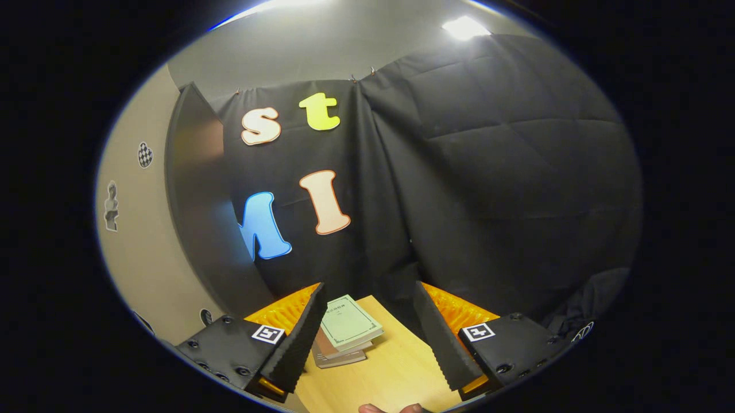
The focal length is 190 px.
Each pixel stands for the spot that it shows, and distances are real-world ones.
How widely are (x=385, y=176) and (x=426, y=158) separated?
22.7 centimetres

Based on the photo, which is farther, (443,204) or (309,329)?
(443,204)

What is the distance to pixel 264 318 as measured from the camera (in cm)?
7.9

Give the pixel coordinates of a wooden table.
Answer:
(395, 372)

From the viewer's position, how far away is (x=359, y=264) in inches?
35.01

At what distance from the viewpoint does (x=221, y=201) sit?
1.234 feet

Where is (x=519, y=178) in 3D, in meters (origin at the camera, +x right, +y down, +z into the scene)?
(0.472, -0.114, 0.427)

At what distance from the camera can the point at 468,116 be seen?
0.490 meters

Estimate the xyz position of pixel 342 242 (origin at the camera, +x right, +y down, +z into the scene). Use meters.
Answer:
(-0.124, 0.168, 0.845)

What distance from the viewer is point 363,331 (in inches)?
17.42

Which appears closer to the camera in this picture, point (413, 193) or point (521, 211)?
point (521, 211)

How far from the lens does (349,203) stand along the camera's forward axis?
84.9cm

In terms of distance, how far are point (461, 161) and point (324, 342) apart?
0.825 metres

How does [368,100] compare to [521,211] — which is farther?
[368,100]

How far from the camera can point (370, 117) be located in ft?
2.705

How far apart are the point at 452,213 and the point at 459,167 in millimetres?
186

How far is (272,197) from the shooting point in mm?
682

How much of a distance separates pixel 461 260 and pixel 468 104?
653 mm
